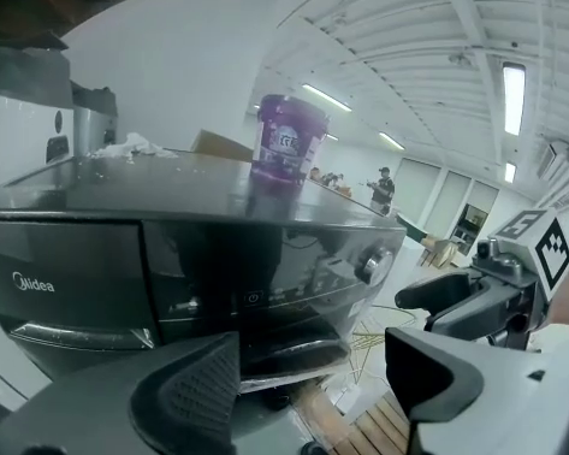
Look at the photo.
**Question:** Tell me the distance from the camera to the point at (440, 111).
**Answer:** Close to 2.12 meters.

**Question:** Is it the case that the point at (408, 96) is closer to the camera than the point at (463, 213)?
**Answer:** Yes.

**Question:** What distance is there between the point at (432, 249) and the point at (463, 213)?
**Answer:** Close to 2.00 meters.

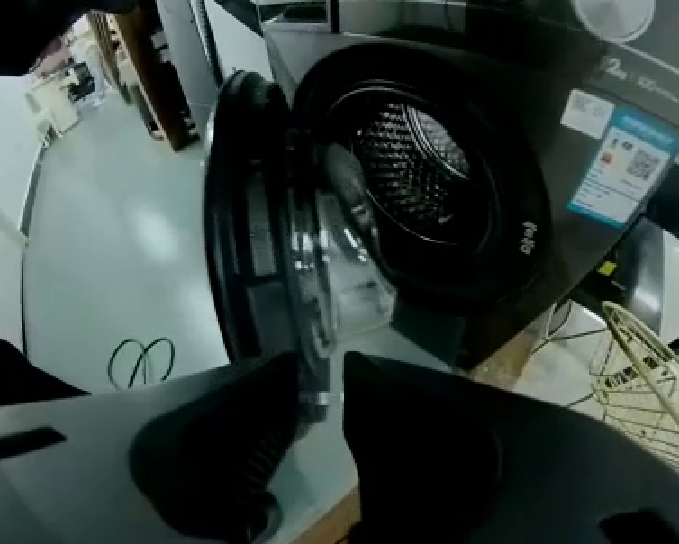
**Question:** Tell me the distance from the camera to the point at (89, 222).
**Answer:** Close to 1.18 meters.

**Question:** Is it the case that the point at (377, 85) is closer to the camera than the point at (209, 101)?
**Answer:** Yes.

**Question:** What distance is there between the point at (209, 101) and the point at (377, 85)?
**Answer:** Close to 0.78 meters.

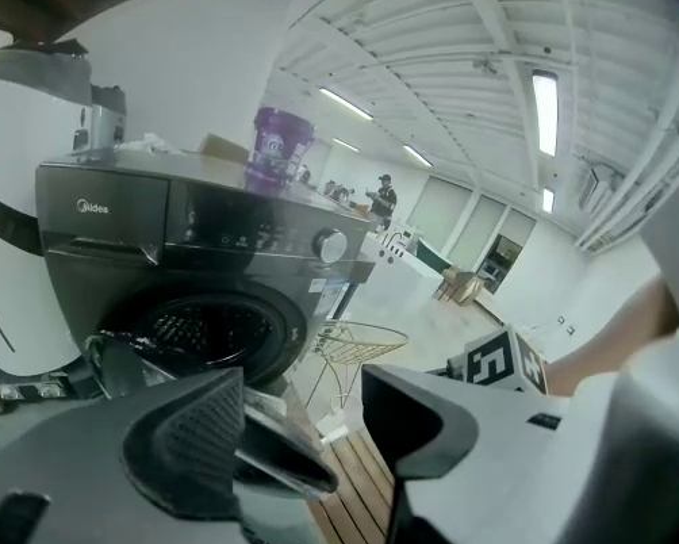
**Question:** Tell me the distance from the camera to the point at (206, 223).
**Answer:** Close to 0.24 meters.

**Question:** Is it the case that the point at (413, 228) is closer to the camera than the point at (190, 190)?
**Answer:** No.

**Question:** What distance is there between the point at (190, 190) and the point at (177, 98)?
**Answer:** Close to 1.44 meters.

